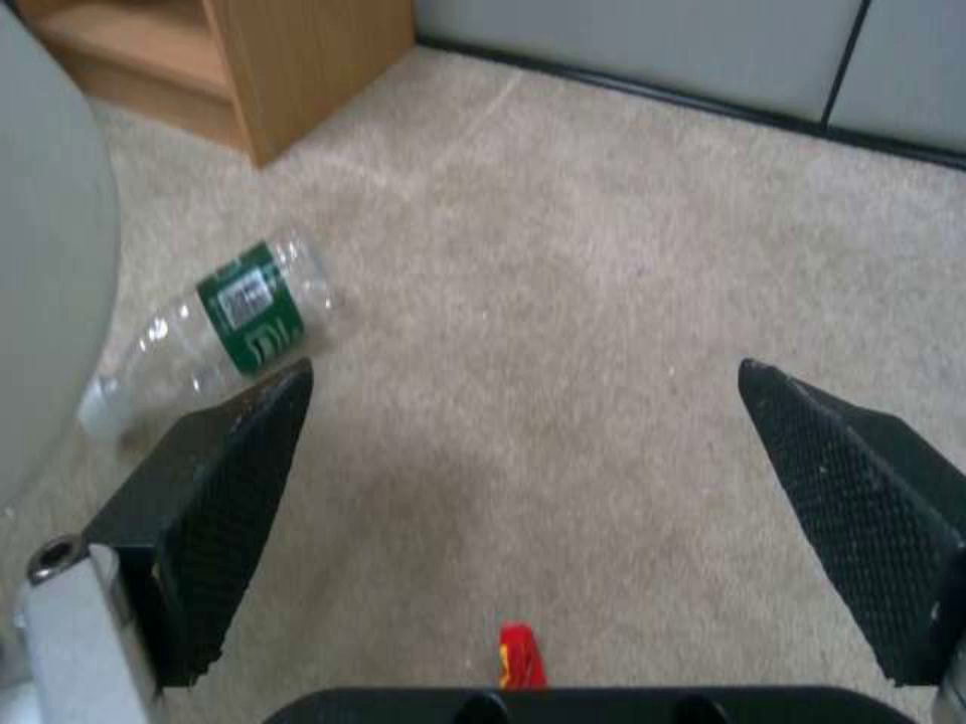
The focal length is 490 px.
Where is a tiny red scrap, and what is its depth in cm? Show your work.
Pixel: (518, 653)
Edges: (498, 656), (541, 656)
Size in pixels = 541 - 498 = 43 px
Actual size ≈ 2.2 cm
Depth = focal length * actual size / size in pixels = 490 * 2.2 / 43 = 25.1 cm
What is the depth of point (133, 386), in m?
0.32
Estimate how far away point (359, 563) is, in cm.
27.8
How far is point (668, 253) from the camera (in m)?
0.42
